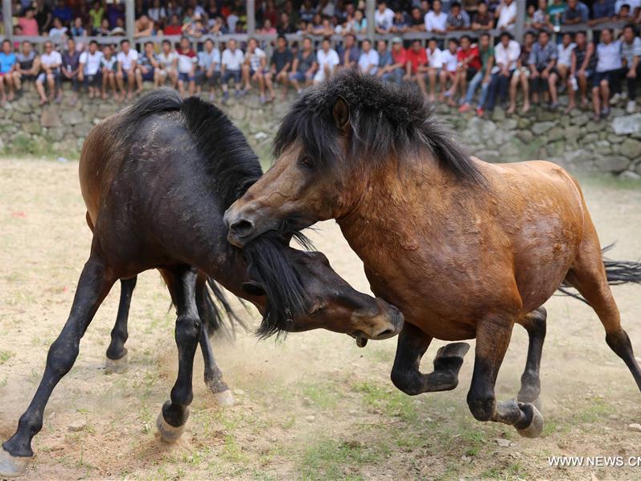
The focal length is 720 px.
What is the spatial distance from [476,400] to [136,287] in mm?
4604

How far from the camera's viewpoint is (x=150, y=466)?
3.97m

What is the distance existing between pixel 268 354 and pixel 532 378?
2.10m

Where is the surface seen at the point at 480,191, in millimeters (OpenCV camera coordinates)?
(843, -260, 3789)

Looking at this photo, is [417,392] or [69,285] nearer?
[417,392]

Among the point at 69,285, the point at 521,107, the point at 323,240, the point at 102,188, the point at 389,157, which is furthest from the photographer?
the point at 521,107

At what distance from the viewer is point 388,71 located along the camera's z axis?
14.7 meters

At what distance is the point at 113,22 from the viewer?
1724cm

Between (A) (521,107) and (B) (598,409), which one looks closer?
(B) (598,409)

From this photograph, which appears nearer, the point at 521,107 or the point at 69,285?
the point at 69,285

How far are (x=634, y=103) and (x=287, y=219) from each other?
1173 cm

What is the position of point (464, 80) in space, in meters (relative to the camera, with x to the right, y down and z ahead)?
(2.88, -3.20, 14.40)

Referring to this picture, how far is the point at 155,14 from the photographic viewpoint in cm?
1739

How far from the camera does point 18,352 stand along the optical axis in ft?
17.8

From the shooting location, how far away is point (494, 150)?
14.3 metres

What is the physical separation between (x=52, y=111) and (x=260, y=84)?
4663 mm

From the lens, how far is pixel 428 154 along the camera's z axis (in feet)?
12.2

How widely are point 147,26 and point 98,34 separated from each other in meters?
1.25

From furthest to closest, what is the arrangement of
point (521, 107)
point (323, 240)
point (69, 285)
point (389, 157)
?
point (521, 107) > point (323, 240) > point (69, 285) > point (389, 157)

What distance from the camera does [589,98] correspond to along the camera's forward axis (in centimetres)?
1367

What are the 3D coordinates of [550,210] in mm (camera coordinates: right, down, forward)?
(1310, -172, 4102)

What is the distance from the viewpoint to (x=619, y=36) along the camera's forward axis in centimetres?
1331

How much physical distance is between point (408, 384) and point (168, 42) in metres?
13.4
